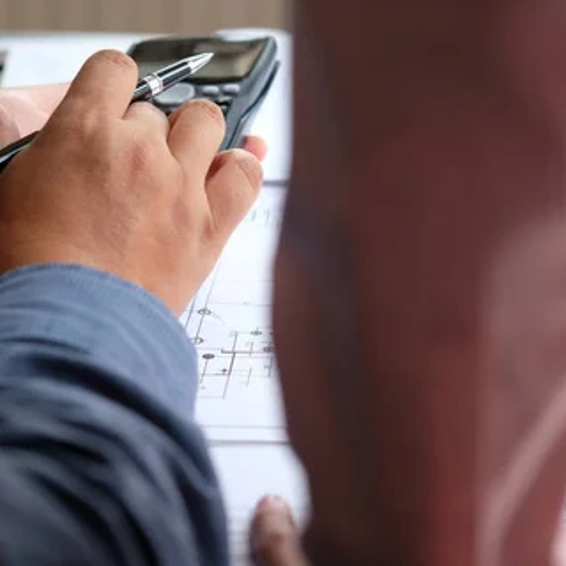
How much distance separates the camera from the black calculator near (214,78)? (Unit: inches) 37.7 in
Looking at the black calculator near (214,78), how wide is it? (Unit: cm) 8.5 cm
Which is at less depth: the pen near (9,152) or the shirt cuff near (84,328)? the shirt cuff
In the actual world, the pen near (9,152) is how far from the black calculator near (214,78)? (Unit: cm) 22.1 cm
